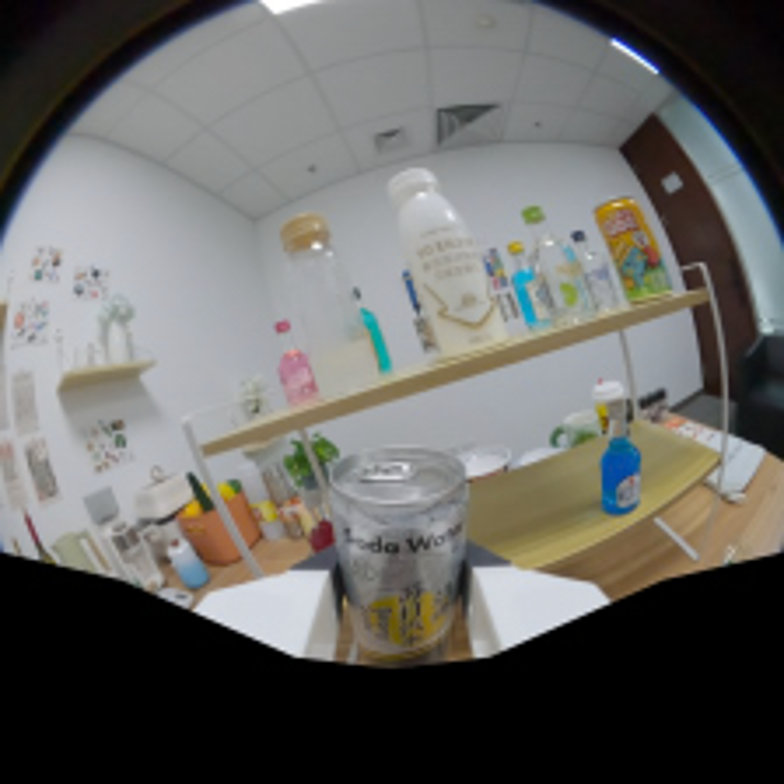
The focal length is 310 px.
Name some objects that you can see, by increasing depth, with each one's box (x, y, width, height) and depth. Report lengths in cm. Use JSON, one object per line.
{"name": "clear bottle with green cap", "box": [522, 206, 73, 120], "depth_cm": 18.0}
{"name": "white plastic bottle", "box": [388, 168, 120, 189], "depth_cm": 18.2}
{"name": "blue bottle", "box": [602, 399, 38, 115], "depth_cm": 18.9}
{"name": "glass bottle with cork", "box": [280, 214, 98, 182], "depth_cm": 20.6}
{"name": "teal bottle", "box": [354, 287, 38, 87], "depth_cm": 31.4}
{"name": "pink bottle", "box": [276, 322, 42, 84], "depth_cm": 32.0}
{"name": "blue bottle", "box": [168, 539, 42, 53], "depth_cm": 48.7}
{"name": "orange basket", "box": [178, 494, 84, 73], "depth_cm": 57.8}

